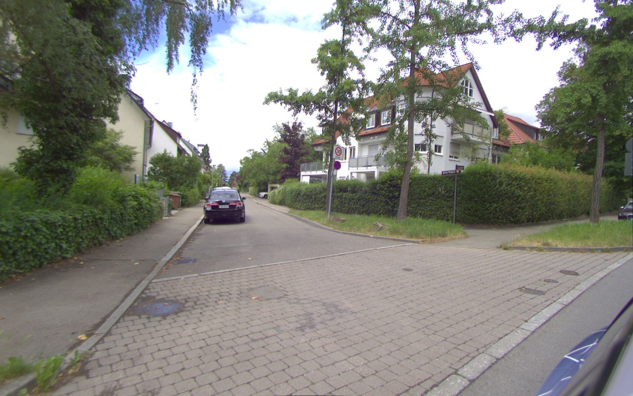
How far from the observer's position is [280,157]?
45908 millimetres

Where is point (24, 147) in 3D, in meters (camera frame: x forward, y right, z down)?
(6.43, -5.66, -0.88)

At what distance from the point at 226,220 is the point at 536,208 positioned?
1494 cm

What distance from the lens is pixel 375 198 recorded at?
18.4 meters

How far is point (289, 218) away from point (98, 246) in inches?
453

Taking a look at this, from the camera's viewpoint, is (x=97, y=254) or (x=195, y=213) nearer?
(x=97, y=254)

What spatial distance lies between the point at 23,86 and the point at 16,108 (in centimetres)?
80

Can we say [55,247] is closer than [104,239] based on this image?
Yes

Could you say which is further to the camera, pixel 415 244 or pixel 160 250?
pixel 415 244

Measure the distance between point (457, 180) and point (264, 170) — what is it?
39598 millimetres

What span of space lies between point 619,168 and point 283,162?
3517 cm

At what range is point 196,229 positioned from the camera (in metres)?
12.4

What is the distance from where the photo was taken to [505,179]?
47.3 ft

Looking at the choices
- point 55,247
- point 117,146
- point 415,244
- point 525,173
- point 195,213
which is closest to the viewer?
point 55,247

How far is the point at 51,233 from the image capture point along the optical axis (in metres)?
5.61

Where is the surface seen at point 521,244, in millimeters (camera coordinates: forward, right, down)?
(9083, 5804, 1326)

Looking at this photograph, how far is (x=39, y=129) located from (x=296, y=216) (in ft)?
44.5

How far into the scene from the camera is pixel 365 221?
41.6ft

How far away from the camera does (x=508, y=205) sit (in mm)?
14612

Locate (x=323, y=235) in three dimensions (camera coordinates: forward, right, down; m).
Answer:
(10.94, 0.37, 1.33)

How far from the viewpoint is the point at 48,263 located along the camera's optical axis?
5.57 m

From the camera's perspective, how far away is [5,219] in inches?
196

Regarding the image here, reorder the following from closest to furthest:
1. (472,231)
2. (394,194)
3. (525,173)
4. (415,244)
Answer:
(415,244) < (472,231) < (525,173) < (394,194)
